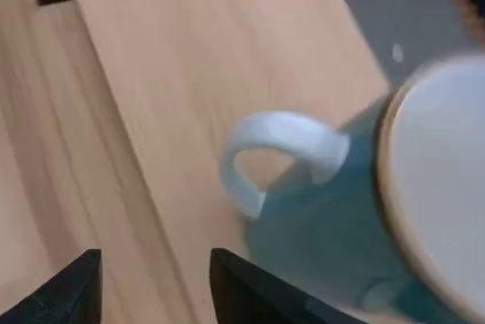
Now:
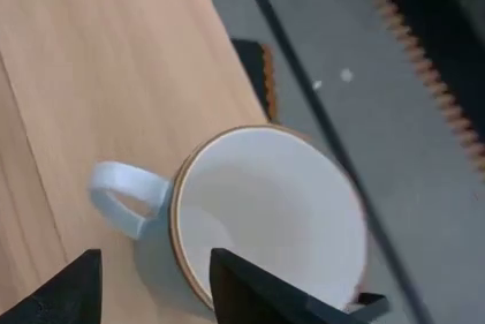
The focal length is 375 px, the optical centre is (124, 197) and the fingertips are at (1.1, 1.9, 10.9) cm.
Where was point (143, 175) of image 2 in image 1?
[311, 127]
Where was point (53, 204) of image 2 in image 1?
[148, 179]
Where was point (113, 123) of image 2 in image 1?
[213, 91]
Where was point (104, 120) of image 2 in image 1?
[202, 87]
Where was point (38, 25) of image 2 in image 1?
out of view
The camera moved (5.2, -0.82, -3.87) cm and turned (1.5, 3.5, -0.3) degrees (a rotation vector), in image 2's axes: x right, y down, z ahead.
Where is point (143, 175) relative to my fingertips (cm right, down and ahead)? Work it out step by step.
Match in image 1: (311, 127)
Lens distortion: small
Without the rotation = (311, 127) rotated by (-1.5, -3.5, 0.3) degrees = (283, 140)
Disparity in x = 283 − 143 = 140 px
Pixels from centre = 283 − 124 = 159 px
Depth = (focal length × move right − pixels from centre × move ahead) / disparity = (375 × 5.2 − 159 × (-3.87)) / 140 = (1950 − (-615.33)) / 140 = 2565.33 / 140 = 18.3 cm
Right of the camera = (x − centre x) × depth / focal length = (143 − 124) × 18.3 / 375 = 0.9 cm
Down from the camera = (y − centre y) × depth / focal length = (175 − 197) × 18.3 / 375 = -1.1 cm
From the fingertips = (right, down, depth) − fingertips = (0.9, -1.1, 18.3) − (1.1, 1.9, 10.9) = (-0.2, -3.0, 7.4) cm
Is that point where the fingertips would close? no
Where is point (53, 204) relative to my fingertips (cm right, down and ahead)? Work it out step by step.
Match in image 1: (148, 179)
Lens distortion: small
Without the rotation = (148, 179) rotated by (-1.5, -3.5, 0.3) degrees = (125, 189)
Disparity in x = 125 − 53 = 72 px
Pixels from centre = 125 − 124 = 1 px
Depth = (focal length × move right − pixels from centre × move ahead) / disparity = (375 × 5.2 − 1 × (-3.87)) / 72 = (1950 − (-3.87)) / 72 = 1953.87 / 72 = 27.1 cm
Right of the camera = (x − centre x) × depth / focal length = (53 − 124) × 27.1 / 375 = -5.1 cm
Down from the camera = (y − centre y) × depth / focal length = (204 − 197) × 27.1 / 375 = 0.5 cm
From the fingertips = (right, down, depth) − fingertips = (-5.1, 0.5, 27.1) − (1.1, 1.9, 10.9) = (-6.2, -1.4, 16.2) cm
Is that point where the fingertips would close? no
